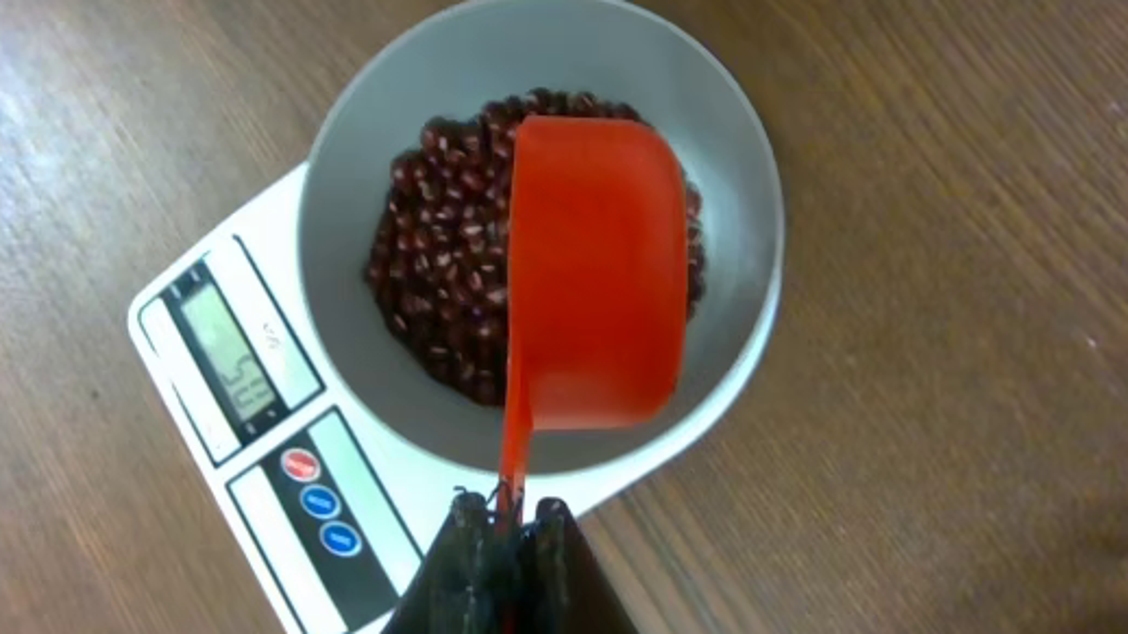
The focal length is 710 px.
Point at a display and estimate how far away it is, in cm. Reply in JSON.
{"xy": [236, 369], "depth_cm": 25.5}
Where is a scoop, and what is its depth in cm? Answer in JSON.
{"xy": [599, 245], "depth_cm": 10.5}
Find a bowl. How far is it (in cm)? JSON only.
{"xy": [560, 38], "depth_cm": 18.9}
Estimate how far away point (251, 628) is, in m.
0.264
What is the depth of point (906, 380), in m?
0.234
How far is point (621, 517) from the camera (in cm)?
24.4
